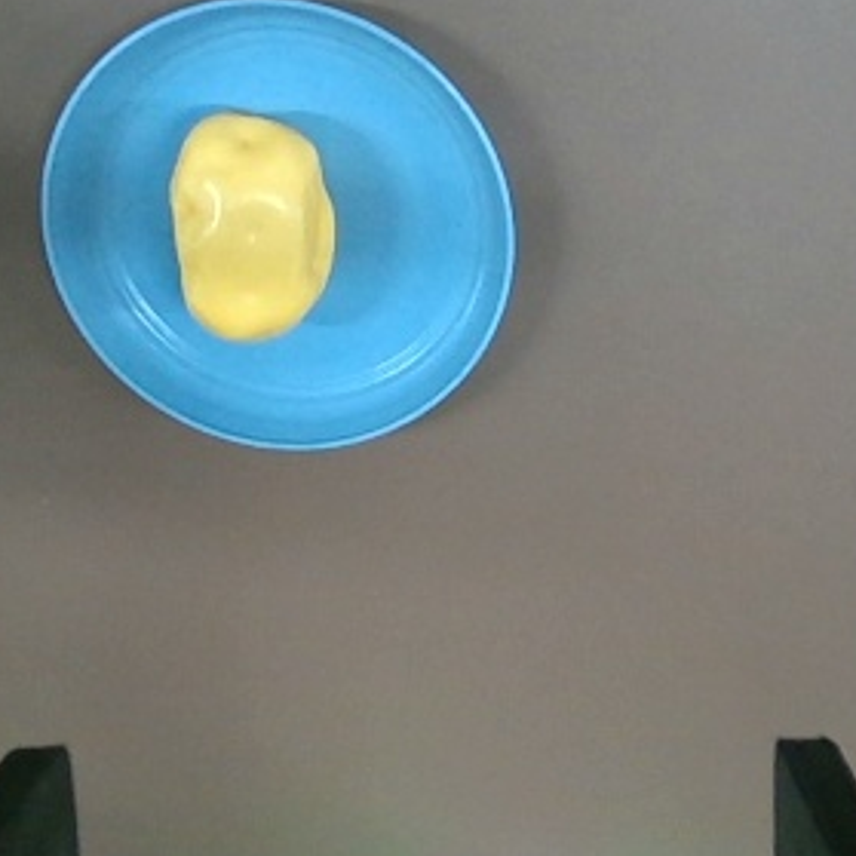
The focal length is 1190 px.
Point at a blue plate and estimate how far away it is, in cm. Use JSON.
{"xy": [406, 317], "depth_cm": 52.7}
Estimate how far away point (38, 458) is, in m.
0.58
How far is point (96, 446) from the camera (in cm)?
57.1
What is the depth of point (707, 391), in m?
0.54
